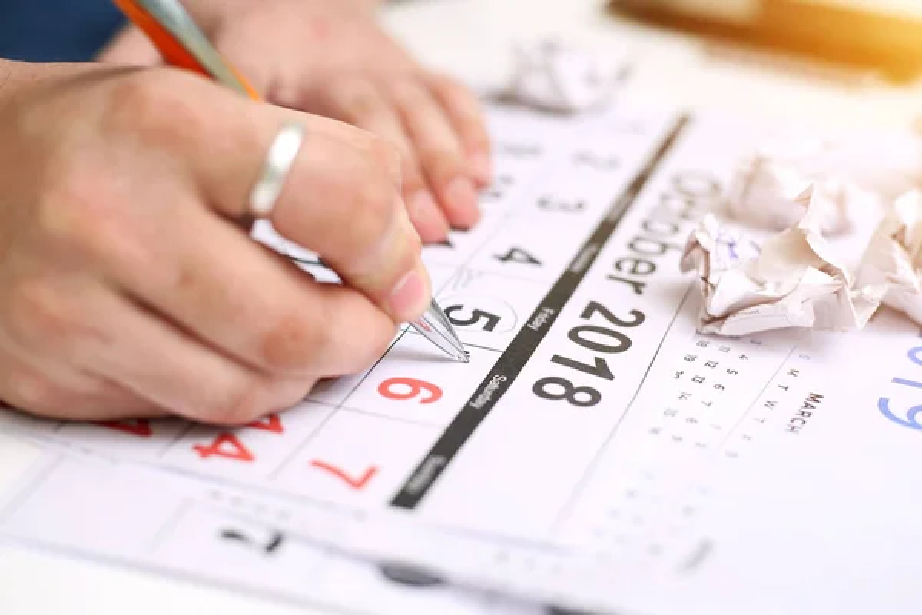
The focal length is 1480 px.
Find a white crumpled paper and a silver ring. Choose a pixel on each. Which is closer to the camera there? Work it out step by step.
White crumpled paper: at (773, 280), depth: about 35.5 cm
Silver ring: at (275, 169), depth: about 29.4 cm
Depths: 29.4 < 35.5
Closer to the camera: silver ring
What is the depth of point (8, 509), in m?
0.295
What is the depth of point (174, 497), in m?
0.296
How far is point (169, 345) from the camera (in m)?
0.303
